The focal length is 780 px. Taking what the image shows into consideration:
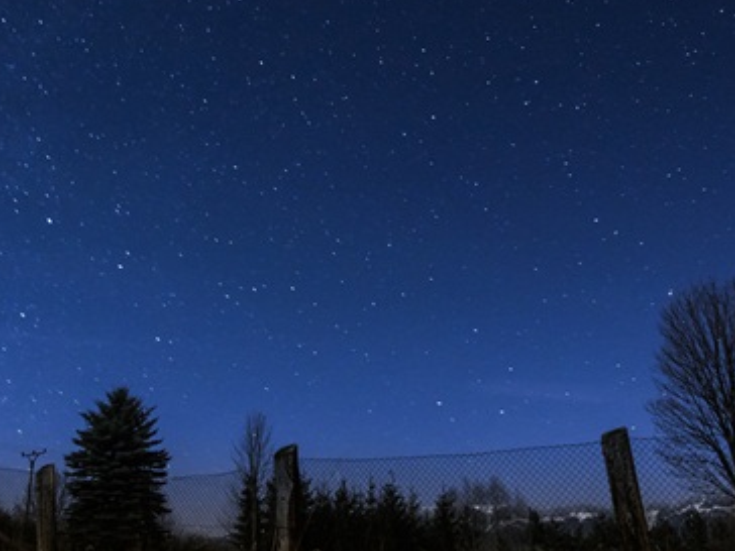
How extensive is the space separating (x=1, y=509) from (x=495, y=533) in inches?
566

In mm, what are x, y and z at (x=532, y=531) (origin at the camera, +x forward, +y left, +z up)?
(12096, -2542, -3988)

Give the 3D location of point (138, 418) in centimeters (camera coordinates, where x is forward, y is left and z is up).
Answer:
(2442, 724, -456)

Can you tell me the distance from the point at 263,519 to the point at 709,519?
29.4ft

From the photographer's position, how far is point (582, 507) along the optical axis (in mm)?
10835

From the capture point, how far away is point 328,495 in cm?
1417

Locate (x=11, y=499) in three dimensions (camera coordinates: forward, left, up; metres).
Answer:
(19.92, 9.26, -5.84)

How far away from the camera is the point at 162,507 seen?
1820 centimetres

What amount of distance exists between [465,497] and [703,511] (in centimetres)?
409

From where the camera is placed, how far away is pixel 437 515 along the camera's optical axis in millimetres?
14360

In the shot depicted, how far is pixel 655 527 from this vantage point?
29.7ft

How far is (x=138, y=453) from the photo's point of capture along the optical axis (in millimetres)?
23550

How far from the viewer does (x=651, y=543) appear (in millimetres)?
7642

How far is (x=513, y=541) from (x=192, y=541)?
6.61 meters

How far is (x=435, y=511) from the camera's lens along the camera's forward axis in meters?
14.4

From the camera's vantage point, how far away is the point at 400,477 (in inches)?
532

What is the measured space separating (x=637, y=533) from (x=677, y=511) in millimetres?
3943
